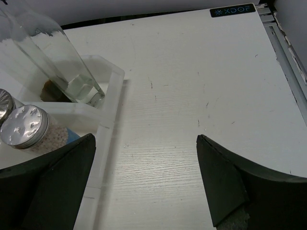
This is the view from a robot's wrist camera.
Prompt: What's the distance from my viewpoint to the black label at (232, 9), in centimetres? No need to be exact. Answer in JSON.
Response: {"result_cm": 49}

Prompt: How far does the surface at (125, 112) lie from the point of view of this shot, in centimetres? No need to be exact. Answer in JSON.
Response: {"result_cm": 40}

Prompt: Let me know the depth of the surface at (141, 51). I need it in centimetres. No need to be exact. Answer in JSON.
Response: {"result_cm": 47}

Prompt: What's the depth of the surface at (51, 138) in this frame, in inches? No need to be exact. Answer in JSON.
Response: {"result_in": 10}

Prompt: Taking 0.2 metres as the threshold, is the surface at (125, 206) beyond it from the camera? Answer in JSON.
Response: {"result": true}

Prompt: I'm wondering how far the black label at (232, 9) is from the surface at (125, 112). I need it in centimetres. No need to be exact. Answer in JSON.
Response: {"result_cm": 39}

